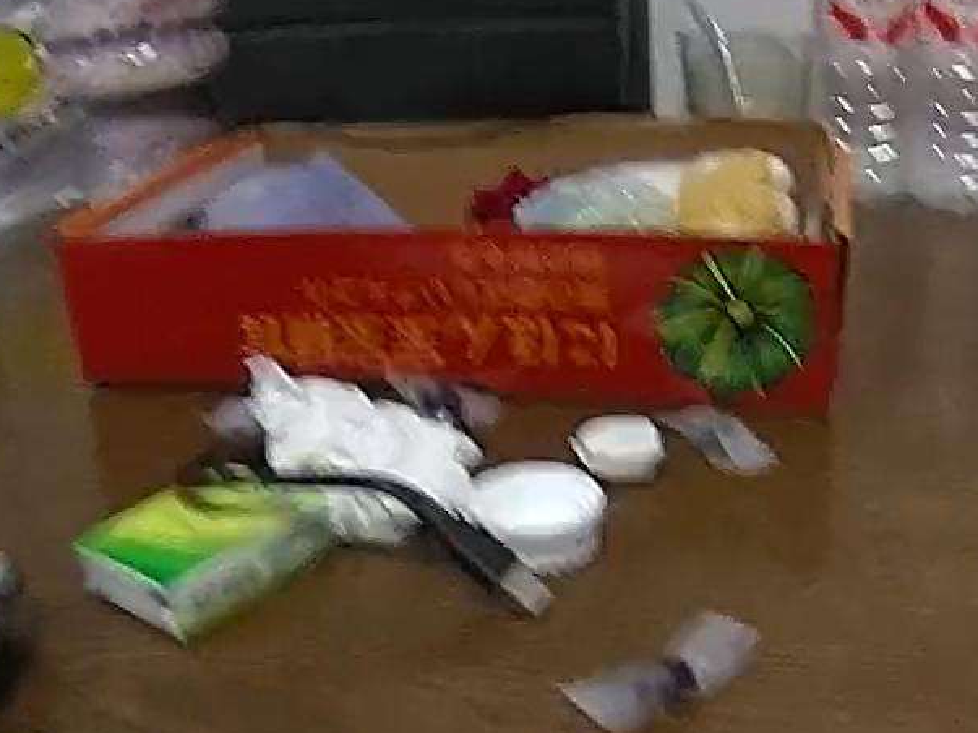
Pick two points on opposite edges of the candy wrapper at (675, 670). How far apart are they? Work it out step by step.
Actual size ≈ 5.1 cm
Edge pixels: (582, 718), (755, 631)
Apparent size = √((755 - 582)² + (718 - 631)²) = 194 px
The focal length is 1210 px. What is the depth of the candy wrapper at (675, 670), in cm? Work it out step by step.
Depth = focal length · actual size / apparent size = 1210 · 5.1 / 194 = 31.8 cm
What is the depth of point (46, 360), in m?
0.57
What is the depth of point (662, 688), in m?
0.30
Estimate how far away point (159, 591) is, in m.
0.34
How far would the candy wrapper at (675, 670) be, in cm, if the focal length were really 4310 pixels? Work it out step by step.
Depth = focal length · actual size / apparent size = 4310 · 5.1 / 194 = 113.3 cm
